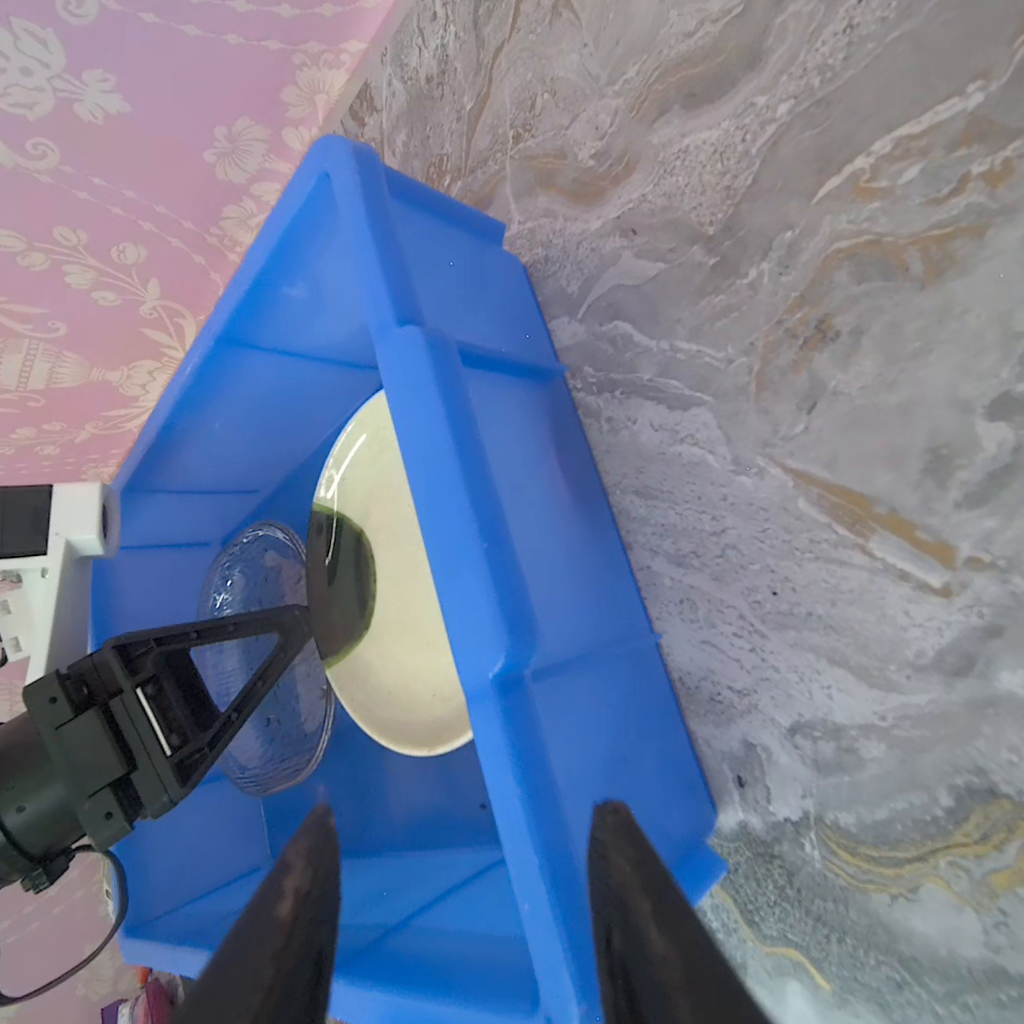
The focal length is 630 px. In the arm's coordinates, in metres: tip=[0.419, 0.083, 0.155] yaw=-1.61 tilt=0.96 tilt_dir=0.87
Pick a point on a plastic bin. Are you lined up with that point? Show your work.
Plastic bin: pixel (377, 291)
Going straight down, the gripper lands at: (806, 679)
Error right in the image ~ -0.074 m
Error up in the image ~ 0.105 m
Image right, in the arm's axes = (cos(yaw), sin(yaw)) = (cos(-1.61), sin(-1.61)) = (-0.039, -0.999)
Image up, in the arm's axes = (-sin(yaw), cos(yaw)) = (0.999, -0.039)
Move = error right * image right + error up * image up = -0.074 * (-0.039, -0.999) + 0.105 * (0.999, -0.039) = (0.108, 0.070) m
New position = tip + move = (0.419, 0.083) + (0.108, 0.070) = (0.527, 0.153) m
Distance to move = sqrt(0.108**2 + 0.070**2) = 0.129 m
Lined up (within 0.02 m)? 0.129 >= 0.02, so no
